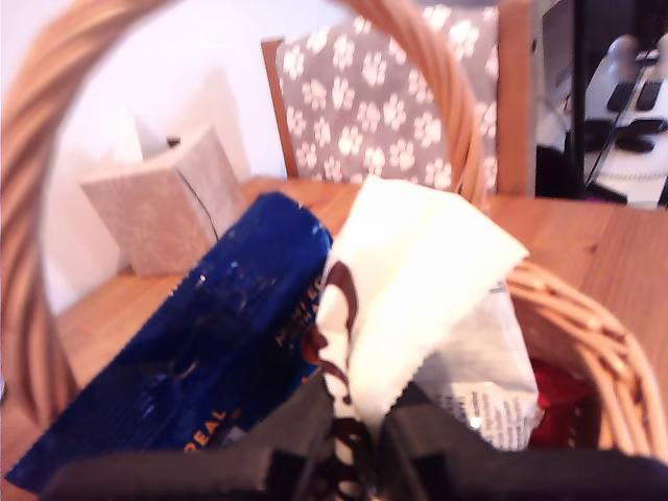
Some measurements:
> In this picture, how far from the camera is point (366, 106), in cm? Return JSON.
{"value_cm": 52.1}
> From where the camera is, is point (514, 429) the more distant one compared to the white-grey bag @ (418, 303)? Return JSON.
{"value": true}
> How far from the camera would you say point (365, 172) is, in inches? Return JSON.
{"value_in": 22.1}
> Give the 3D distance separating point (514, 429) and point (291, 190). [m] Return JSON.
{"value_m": 0.521}
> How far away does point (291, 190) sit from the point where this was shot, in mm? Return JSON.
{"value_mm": 612}
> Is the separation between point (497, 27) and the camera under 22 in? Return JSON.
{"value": true}
